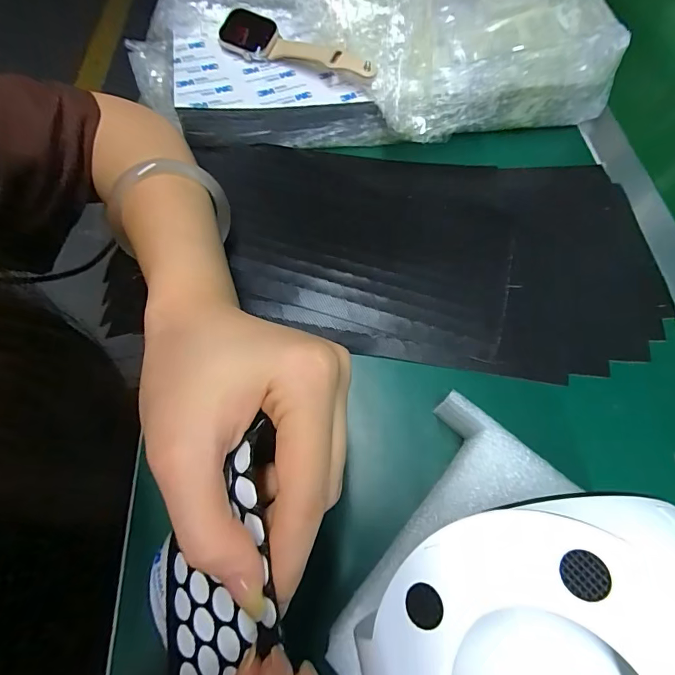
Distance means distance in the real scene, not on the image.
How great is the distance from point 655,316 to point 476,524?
0.246 meters

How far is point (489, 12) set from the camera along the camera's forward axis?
1.005 feet

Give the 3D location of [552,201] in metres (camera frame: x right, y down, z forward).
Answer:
(0.168, -0.106, 0.295)

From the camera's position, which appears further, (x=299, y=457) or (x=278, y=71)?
(x=278, y=71)

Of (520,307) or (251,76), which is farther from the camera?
(251,76)

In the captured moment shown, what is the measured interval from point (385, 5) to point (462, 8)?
0.074 metres

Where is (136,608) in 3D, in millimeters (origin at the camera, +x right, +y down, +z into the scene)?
(-95, 129, 203)

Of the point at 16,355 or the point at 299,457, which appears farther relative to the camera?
the point at 16,355

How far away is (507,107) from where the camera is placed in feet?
0.998

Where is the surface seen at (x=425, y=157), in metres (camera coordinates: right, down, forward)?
(0.074, -0.151, 0.321)

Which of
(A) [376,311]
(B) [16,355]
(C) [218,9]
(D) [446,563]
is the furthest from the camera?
(B) [16,355]

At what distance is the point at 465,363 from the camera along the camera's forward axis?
245mm

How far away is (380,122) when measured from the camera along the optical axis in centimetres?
30.4

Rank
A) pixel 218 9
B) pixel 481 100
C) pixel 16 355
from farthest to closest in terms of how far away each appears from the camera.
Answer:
1. pixel 16 355
2. pixel 218 9
3. pixel 481 100

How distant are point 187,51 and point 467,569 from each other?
14.91 inches

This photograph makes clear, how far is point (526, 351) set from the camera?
0.246 metres

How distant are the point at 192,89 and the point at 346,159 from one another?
0.403 ft

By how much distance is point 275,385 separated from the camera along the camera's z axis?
11.8 cm

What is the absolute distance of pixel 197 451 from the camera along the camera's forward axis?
0.117m

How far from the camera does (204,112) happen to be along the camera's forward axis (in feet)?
0.932

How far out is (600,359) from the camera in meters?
0.246

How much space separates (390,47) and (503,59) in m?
0.083

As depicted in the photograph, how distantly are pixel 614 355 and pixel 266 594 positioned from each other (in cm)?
24.5
